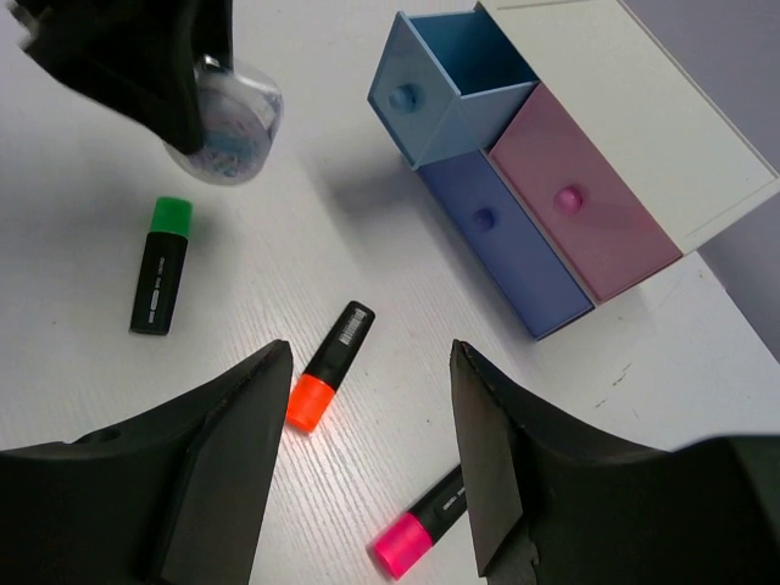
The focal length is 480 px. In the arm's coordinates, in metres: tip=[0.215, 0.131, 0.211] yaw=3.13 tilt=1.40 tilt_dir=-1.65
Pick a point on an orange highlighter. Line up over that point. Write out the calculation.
Orange highlighter: pixel (312, 395)
Spot straight below the gripper: (280, 461)
Error right in the image ≈ 0.015 m
Error up in the image ≈ 0.041 m
Image right, in the arm's axes = (cos(yaw), sin(yaw)) = (cos(3.13), sin(3.13)) = (-1.000, 0.012)
Image up, in the arm's axes = (-sin(yaw), cos(yaw)) = (-0.012, -1.000)
Move = error right × image right + error up × image up = 0.015 × (-1.000, 0.012) + 0.041 × (-0.012, -1.000) = (-0.015, -0.041) m
New position = tip + move = (0.215, 0.131) + (-0.015, -0.041) = (0.200, 0.090) m
Length of the move = √((-0.015)² + (-0.041)²) = 0.044 m
Lined up already (within 0.02 m)? 0.044 ≥ 0.02, so no
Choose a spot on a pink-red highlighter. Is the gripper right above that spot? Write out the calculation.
Pink-red highlighter: pixel (405, 542)
Spot straight below the gripper: (280, 461)
Error right in the image ≈ 0.083 m
Error up in the image ≈ -0.048 m
Image right, in the arm's axes = (cos(yaw), sin(yaw)) = (cos(3.13), sin(3.13)) = (-1.000, 0.012)
Image up, in the arm's axes = (-sin(yaw), cos(yaw)) = (-0.012, -1.000)
Move = error right × image right + error up × image up = 0.083 × (-1.000, 0.012) + (-0.048) × (-0.012, -1.000) = (-0.082, 0.049) m
New position = tip + move = (0.215, 0.131) + (-0.082, 0.049) = (0.133, 0.180) m
Length of the move = √((-0.082)² + 0.049²) = 0.096 m
Lined up (within 0.02 m)? 0.096 ≥ 0.02, so no
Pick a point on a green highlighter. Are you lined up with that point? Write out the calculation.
Green highlighter: pixel (166, 238)
Spot straight below the gripper: (280, 461)
Error right in the image ≈ -0.101 m
Error up in the image ≈ 0.143 m
Image right, in the arm's axes = (cos(yaw), sin(yaw)) = (cos(3.13), sin(3.13)) = (-1.000, 0.012)
Image up, in the arm's axes = (-sin(yaw), cos(yaw)) = (-0.012, -1.000)
Move = error right × image right + error up × image up = -0.101 × (-1.000, 0.012) + 0.143 × (-0.012, -1.000) = (0.099, -0.144) m
New position = tip + move = (0.215, 0.131) + (0.099, -0.144) = (0.314, -0.013) m
Length of the move = √(0.099² + (-0.144)²) = 0.175 m
Lined up (within 0.02 m)? 0.175 ≥ 0.02, so no
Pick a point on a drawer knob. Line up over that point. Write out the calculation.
Drawer knob: pixel (567, 200)
Spot straight below the gripper: (280, 461)
Error right in the image ≈ 0.165 m
Error up in the image ≈ 0.168 m
Image right, in the arm's axes = (cos(yaw), sin(yaw)) = (cos(3.13), sin(3.13)) = (-1.000, 0.012)
Image up, in the arm's axes = (-sin(yaw), cos(yaw)) = (-0.012, -1.000)
Move = error right × image right + error up × image up = 0.165 × (-1.000, 0.012) + 0.168 × (-0.012, -1.000) = (-0.167, -0.166) m
New position = tip + move = (0.215, 0.131) + (-0.167, -0.166) = (0.048, -0.035) m
Length of the move = √((-0.167)² + (-0.166)²) = 0.235 m
Lined up already (within 0.02 m)? 0.235 ≥ 0.02, so no
